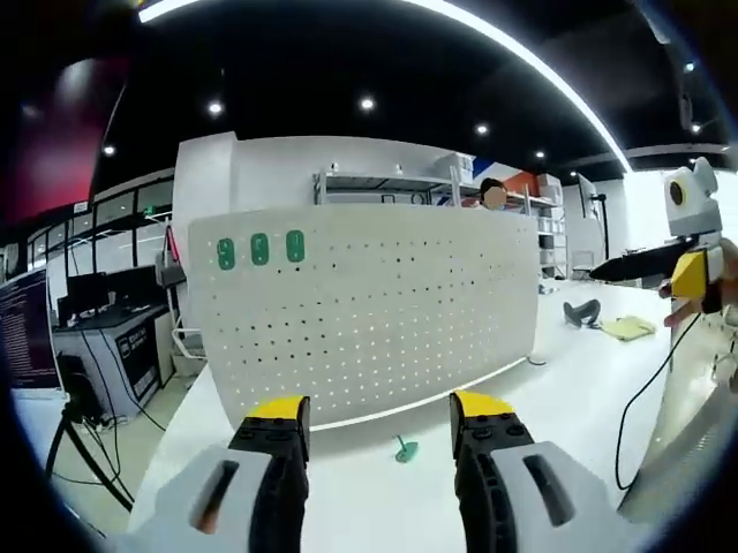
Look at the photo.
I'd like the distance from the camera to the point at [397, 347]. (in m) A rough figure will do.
The camera is 0.40m from the point at [397, 347].
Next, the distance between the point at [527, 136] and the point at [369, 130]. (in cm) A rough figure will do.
256cm
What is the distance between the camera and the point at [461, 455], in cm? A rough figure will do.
6cm, roughly.
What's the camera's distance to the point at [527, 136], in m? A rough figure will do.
2.84m from the camera.
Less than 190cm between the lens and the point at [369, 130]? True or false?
false
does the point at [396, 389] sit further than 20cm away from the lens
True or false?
true
